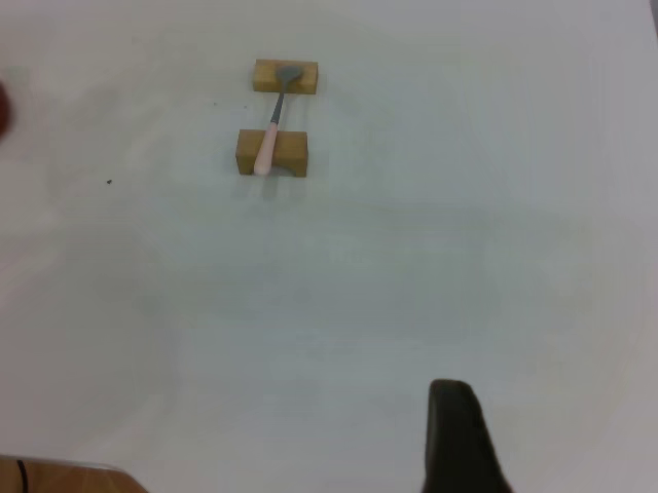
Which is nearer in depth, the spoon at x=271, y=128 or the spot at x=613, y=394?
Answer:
The spot at x=613, y=394.
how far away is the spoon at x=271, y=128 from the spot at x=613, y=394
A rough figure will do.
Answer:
346 mm.
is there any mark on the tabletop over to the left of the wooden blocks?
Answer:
a tiny dark speck
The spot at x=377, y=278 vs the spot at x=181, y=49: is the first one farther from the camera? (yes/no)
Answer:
No.
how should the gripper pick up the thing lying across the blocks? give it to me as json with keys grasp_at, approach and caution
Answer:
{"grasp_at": "the thin middle part between the two blocks", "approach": "from above, closing on the sides", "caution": "lift straight up so the blocks don't get knocked"}
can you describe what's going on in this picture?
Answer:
a pale, smooth tabletop is mostly empty, with a utensil with a pink handle and grey head resting across two wooden blocks near the top. part of something dark red shows at the left edge, and something brown peeks in at the bottom left corner. a black gripper finger pokes in from the bottom.
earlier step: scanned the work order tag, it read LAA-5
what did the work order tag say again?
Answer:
LAA-5
